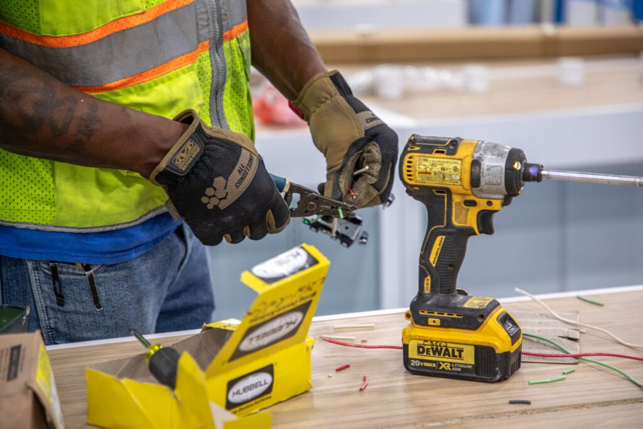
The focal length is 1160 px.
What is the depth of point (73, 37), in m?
1.142
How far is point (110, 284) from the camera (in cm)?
124.0
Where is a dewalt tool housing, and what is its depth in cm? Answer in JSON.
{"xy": [449, 229], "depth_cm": 116.1}
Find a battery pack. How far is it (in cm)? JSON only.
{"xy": [464, 349], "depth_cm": 113.2}
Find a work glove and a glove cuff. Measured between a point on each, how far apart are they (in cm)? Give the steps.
Work glove: pixel (219, 184), depth ~ 115.9 cm
Glove cuff: pixel (181, 151), depth ~ 114.7 cm
Offset across the image ~ 5.0 cm
Depth offset = 115.9 - 114.7 = 1.2 cm
Total distance = sqrt(offset across the image**2 + depth offset**2) = sqrt(5.0**2 + 1.2**2) = 5.1 cm
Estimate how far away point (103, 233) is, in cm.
122.2
